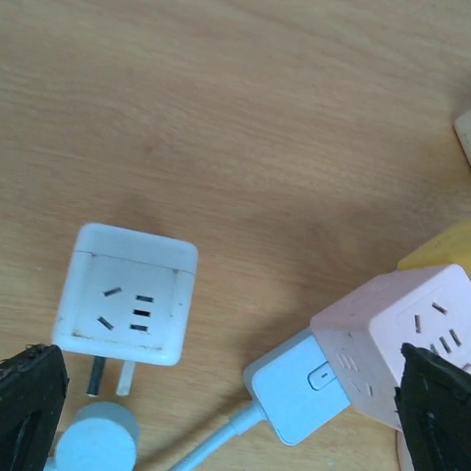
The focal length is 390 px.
1. the spot where the flat light-blue plug at (303, 386) is: what camera-relative move (left/right, up/down, forward/back) gets the round pale-blue plug at (97, 442) there?
right 10.0 centimetres; up 1.3 centimetres; forward 3.3 centimetres
2. From the flat light-blue plug at (303, 386), which vertical direction in the image leads to the white socket cube at (125, 307)? Say up or down.
up
3. Which horizontal direction in the frame leads the white socket cube at (125, 307) to the flat light-blue plug at (303, 386)?
right
4. Hey, if I nudge the gripper 4 centimetres forward, are the fingertips going to end up past the white socket cube at (125, 307)?
no
